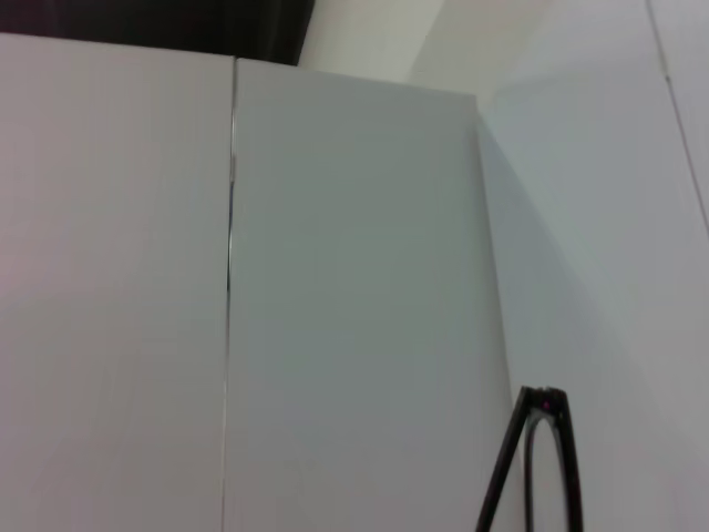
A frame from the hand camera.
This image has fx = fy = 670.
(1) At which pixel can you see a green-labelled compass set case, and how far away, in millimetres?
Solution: Not found
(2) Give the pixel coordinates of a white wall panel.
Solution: (332, 277)
